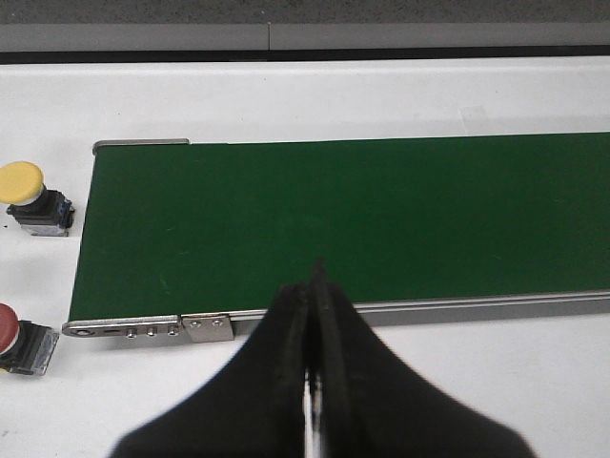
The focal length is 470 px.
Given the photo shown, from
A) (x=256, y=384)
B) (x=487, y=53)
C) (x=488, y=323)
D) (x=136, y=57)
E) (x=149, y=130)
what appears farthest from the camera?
(x=487, y=53)

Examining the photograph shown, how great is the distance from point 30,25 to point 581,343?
60.3 cm

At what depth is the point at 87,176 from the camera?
0.458 metres

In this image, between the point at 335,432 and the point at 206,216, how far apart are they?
0.314 m

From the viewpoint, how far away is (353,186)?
39.3 cm

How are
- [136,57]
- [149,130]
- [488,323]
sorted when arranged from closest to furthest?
[488,323]
[149,130]
[136,57]

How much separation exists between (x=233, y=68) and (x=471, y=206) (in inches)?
12.19

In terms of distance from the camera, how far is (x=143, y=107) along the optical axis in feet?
1.646

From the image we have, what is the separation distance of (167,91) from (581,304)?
464mm

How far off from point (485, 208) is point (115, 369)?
328mm

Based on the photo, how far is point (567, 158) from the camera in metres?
0.420

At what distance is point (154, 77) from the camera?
52.2 centimetres

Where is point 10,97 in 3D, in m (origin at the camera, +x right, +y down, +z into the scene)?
(-0.310, -0.116, 0.495)

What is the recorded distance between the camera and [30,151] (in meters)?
0.466

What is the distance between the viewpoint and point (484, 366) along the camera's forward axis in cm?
39.5

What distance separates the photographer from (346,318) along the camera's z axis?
3.64 inches

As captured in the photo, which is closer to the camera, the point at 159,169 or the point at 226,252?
the point at 226,252

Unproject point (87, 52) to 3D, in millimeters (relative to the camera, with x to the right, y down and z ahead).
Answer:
(-245, -175, 529)

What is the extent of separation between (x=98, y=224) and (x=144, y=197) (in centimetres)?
4.0

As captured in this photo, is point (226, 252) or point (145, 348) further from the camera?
point (145, 348)

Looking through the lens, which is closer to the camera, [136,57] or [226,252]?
[226,252]

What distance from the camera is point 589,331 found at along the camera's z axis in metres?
0.415

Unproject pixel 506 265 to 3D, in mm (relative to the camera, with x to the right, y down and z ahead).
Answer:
(156, 45, 365)
